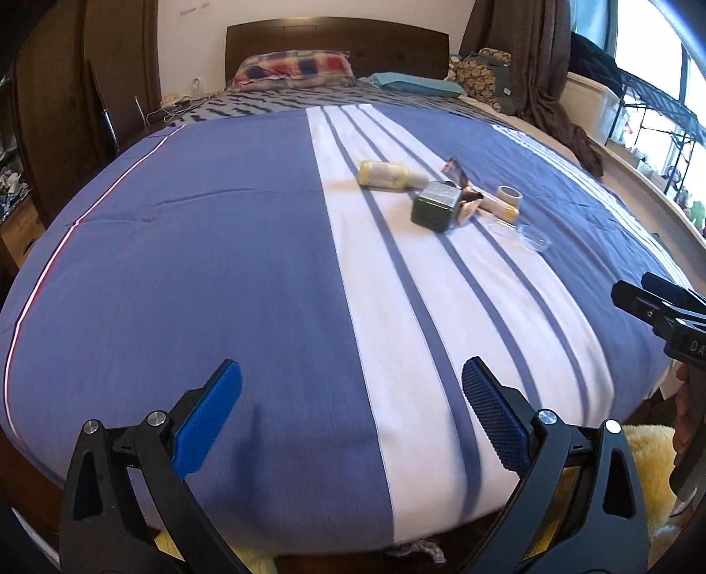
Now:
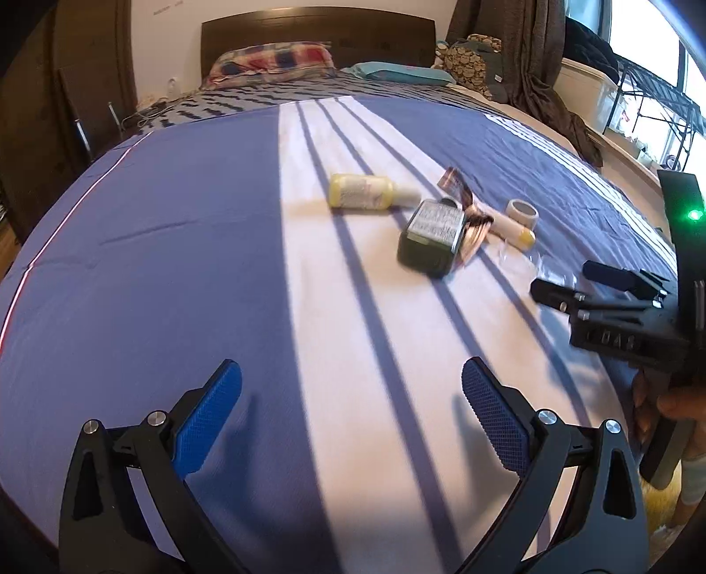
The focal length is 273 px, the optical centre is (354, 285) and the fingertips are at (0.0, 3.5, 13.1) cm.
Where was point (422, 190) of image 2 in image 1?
[429, 176]
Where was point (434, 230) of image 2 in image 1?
[437, 197]
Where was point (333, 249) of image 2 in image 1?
[365, 211]
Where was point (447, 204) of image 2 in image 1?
[448, 184]
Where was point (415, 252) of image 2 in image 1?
[424, 210]
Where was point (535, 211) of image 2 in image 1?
[520, 194]
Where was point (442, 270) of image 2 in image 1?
[443, 225]
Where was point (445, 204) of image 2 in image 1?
[446, 184]
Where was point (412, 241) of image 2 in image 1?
[421, 202]
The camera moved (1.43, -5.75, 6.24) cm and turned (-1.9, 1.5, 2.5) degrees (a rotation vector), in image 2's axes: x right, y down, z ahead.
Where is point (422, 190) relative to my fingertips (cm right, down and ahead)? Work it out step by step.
In image 1: (429, 176)
Lens distortion: too large to triangulate
Depth by eye ~ 26.7 cm
Right of the camera ~ 7.1 cm
Down from the camera ~ -10.0 cm
Offset = (right, down, depth) - fingertips = (7.1, -10.0, 26.7) - (0.0, 3.5, 13.1) = (7.1, -13.5, 13.6) cm
Between the fingers? no
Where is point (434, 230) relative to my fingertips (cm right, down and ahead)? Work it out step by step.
In image 1: (437, 197)
Lens distortion: too large to triangulate
Depth by eye ~ 18.2 cm
Right of the camera ~ 5.6 cm
Down from the camera ~ -3.8 cm
Offset = (right, down, depth) - fingertips = (5.6, -3.8, 18.2) - (0.0, 3.5, 13.1) = (5.6, -7.3, 5.1) cm
Between the fingers? no
